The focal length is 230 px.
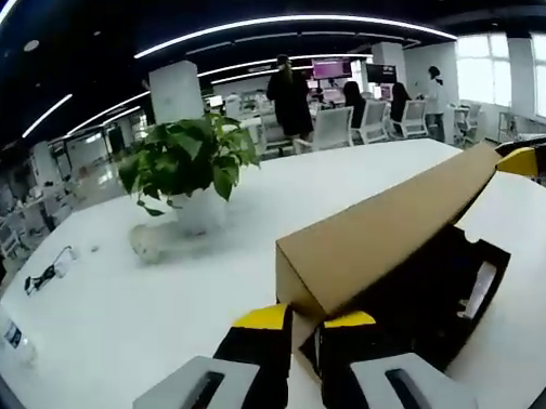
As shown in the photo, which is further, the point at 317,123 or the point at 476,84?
the point at 476,84

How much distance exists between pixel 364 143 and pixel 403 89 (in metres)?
1.29

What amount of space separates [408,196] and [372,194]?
529mm

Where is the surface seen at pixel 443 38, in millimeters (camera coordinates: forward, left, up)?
(3428, -4151, 4342)

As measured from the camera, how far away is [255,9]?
9.292ft

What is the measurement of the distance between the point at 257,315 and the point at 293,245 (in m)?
0.04

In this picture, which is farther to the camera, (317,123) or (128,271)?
(317,123)

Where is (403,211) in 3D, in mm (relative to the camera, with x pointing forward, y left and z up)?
(110, -71, -4)

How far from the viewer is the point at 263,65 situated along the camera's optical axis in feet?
17.04

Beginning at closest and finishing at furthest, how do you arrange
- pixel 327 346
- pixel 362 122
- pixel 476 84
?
pixel 327 346
pixel 362 122
pixel 476 84

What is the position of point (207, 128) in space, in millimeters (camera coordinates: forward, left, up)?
(446, 140, 156)

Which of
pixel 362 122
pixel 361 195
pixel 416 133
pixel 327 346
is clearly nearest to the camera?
pixel 327 346

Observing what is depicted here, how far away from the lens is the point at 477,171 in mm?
146

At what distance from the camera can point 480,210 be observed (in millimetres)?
408

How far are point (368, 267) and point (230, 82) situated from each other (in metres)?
6.29

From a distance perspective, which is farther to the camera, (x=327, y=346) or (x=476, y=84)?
(x=476, y=84)

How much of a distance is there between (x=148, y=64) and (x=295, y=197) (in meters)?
5.51

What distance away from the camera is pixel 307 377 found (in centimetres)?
22.2

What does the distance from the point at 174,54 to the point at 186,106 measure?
1.34m

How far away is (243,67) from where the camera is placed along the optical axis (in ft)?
17.04

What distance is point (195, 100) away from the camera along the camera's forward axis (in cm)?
490.8

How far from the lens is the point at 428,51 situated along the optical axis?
13.599ft

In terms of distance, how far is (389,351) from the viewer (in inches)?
2.35
